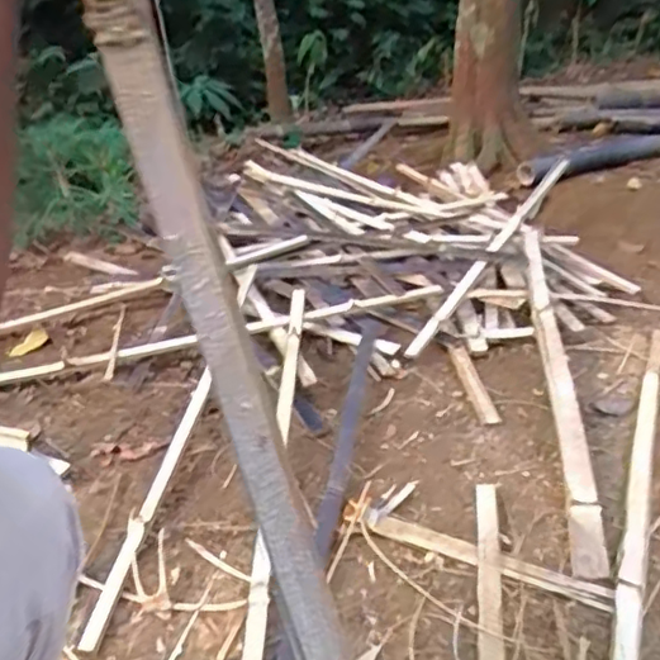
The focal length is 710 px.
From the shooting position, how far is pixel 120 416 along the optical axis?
117.0cm

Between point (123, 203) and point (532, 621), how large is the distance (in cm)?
171.7

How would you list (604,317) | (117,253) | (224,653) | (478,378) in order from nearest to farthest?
(224,653), (478,378), (604,317), (117,253)

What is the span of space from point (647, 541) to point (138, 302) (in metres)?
1.071

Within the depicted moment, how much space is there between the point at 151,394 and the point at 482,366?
596 millimetres

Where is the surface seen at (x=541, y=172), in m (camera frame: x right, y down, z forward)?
(0.640, -0.475, 2.141)

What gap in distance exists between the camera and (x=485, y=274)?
152.4 centimetres

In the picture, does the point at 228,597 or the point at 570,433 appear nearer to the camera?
the point at 228,597

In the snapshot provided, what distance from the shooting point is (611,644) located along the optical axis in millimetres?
767

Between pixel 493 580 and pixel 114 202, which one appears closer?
pixel 493 580

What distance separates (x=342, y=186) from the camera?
6.602 ft

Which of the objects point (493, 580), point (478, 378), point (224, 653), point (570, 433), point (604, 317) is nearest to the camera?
point (224, 653)

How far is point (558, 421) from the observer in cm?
107.4

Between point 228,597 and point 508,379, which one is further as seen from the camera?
point 508,379

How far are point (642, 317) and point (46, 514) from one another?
50.12 inches

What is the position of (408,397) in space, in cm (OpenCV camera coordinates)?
(13.4, 11.5, 121.2)

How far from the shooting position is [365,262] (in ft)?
5.102

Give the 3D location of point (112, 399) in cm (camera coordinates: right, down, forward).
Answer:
(-37.0, 11.8, 121.0)

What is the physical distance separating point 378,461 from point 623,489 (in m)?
0.349

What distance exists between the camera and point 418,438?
3.639ft

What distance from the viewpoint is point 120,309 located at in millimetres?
1479

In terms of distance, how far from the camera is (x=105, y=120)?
2.011 meters

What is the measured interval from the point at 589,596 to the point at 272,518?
0.625 metres
